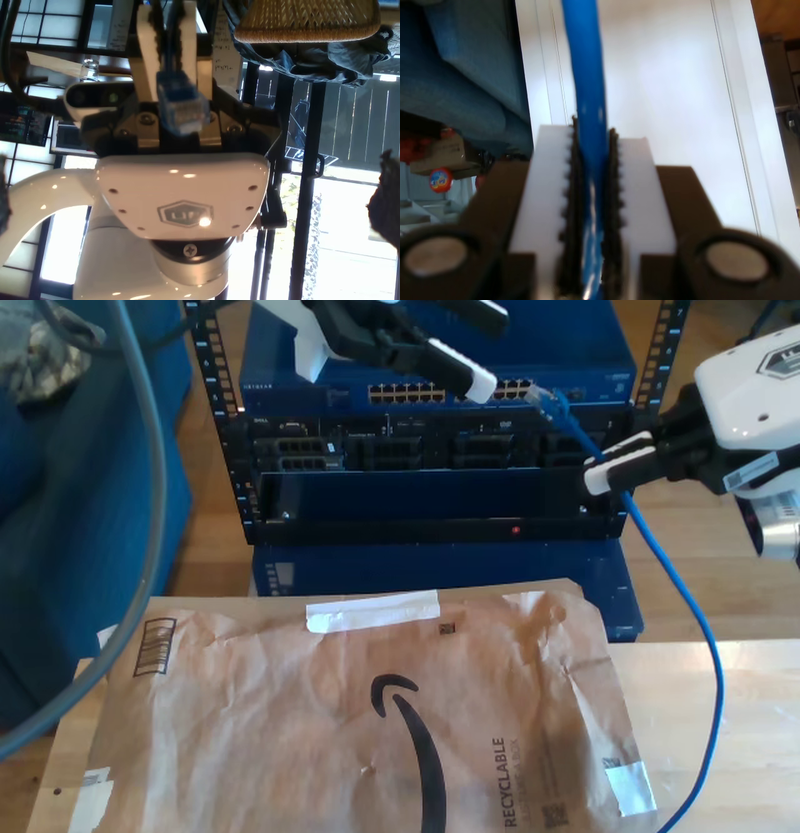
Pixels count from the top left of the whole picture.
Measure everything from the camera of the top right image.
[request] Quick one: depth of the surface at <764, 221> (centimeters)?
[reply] 162 cm
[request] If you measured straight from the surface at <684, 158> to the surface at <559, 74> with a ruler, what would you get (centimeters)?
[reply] 69 cm
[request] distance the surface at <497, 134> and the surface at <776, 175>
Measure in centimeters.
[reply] 121 cm
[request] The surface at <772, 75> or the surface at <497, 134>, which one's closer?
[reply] the surface at <497, 134>
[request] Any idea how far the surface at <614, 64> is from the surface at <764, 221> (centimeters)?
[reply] 95 cm
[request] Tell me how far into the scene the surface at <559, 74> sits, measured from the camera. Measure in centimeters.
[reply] 179 cm
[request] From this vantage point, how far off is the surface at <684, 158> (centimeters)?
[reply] 169 cm
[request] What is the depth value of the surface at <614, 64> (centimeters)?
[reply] 176 cm
